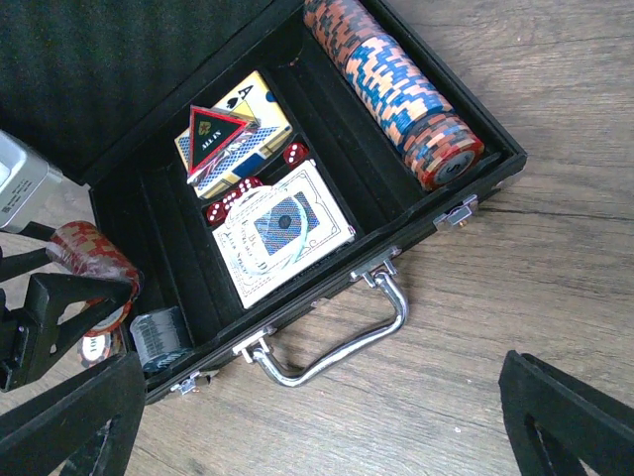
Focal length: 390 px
- the silver hinge at (452, 220) lateral displacement relative to the gripper: 72 millimetres right
- the red-black triangle depth from viewpoint: 293 millimetres
- tool-frame planar end effector move to the lid: 176 millimetres left, then 66 millimetres up
- gripper advance to level with the silver-backed card deck: 168 millimetres
- the red-black triangle offset above or below gripper aim (wrist camera): 22 millimetres up
- distance, fingertips to the silver handle: 162 millimetres
- required lateral move for the silver-backed card deck: Left
- the lid forward distance from tips along the tool axis: 240 millimetres
